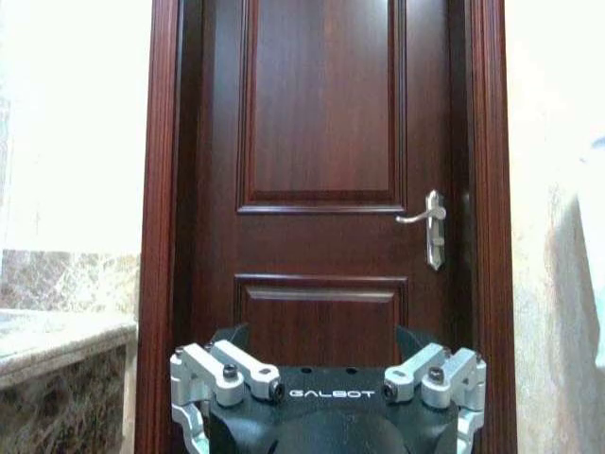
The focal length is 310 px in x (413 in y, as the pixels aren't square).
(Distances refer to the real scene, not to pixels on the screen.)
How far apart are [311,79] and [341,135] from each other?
14.3 cm

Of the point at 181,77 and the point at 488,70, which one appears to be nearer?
the point at 488,70

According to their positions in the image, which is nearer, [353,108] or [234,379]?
[234,379]

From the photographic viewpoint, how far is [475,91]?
2.253ft

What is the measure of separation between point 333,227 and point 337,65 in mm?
327

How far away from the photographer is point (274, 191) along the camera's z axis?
32.23 inches

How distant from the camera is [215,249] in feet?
2.695

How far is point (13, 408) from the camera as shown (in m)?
0.465

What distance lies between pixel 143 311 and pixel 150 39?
0.508 m

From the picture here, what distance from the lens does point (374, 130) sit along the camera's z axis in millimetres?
804

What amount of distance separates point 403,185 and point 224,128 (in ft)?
1.609

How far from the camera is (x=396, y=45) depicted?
811 millimetres

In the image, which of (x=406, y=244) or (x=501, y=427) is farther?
(x=406, y=244)

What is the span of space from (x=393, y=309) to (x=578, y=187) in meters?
0.429

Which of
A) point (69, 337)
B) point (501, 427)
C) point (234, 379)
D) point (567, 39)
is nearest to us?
point (234, 379)

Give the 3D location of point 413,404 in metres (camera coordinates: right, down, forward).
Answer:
(0.044, 0.054, 0.129)

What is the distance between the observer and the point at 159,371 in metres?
0.697

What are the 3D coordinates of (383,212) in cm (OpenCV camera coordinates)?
(19.2, -3.8, 78.7)

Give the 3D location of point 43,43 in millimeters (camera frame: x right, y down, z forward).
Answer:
(-699, -374, 806)

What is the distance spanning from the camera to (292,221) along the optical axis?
80.9 cm

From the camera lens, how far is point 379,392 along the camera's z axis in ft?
0.431

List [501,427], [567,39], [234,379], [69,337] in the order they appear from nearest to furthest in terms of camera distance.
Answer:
[234,379] → [69,337] → [501,427] → [567,39]

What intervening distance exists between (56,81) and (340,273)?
0.827 m
